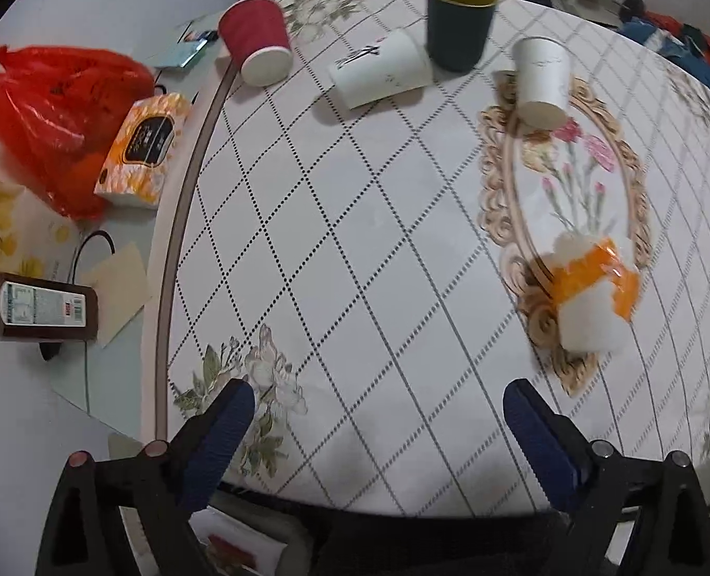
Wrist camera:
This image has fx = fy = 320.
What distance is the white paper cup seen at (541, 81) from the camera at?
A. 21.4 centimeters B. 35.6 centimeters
A.

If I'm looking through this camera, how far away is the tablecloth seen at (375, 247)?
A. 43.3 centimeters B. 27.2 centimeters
B.

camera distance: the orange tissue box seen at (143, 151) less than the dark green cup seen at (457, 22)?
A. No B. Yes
A.

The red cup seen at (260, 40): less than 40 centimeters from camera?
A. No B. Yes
B.

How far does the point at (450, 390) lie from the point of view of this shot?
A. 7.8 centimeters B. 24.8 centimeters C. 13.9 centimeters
B.

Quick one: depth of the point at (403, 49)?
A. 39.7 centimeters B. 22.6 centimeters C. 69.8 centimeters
B.

